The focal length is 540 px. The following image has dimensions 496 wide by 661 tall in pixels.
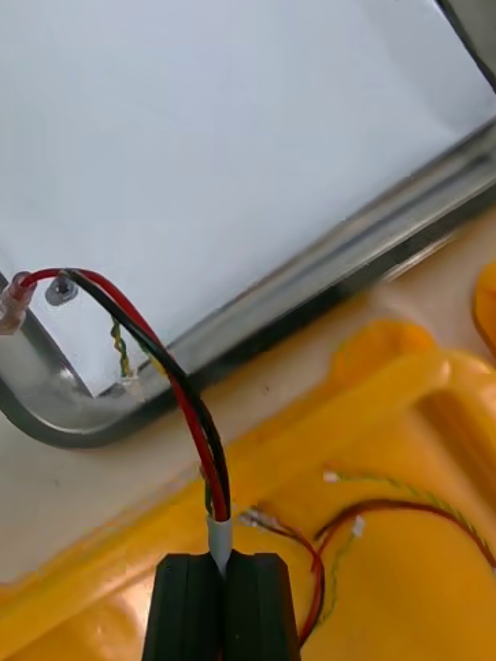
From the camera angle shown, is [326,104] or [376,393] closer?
[376,393]

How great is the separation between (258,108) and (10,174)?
0.109m

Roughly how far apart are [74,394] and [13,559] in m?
0.113

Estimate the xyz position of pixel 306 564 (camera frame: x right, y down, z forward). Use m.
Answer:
(0.029, 0.117, 0.275)

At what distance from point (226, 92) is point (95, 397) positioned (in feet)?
0.473

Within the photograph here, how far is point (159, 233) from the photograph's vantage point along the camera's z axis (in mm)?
231

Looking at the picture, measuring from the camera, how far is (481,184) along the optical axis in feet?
0.648

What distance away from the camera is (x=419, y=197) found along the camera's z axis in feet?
0.707

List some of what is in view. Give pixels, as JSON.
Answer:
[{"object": "red cable", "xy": [174, 383]}]

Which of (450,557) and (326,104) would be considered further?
(450,557)

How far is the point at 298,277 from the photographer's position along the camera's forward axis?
8.86 inches

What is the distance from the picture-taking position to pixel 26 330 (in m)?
0.238

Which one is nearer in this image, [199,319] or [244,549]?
[199,319]

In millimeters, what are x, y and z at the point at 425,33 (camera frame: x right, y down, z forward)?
(70, -117, 209)

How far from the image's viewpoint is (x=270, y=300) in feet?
0.733

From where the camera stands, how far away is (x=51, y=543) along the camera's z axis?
0.282 meters

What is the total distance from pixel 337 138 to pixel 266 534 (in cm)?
18.8

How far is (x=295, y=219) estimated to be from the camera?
22.9 cm
